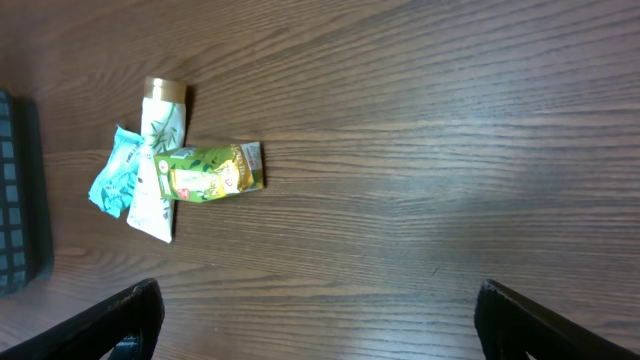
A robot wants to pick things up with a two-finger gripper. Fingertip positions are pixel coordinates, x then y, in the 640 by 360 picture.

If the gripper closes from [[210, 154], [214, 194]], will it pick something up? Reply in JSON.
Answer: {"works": false, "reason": "too_narrow"}

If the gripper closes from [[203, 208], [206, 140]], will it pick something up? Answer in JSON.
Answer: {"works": true}

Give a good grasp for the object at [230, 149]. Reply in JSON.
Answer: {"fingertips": [[211, 138], [213, 209]]}

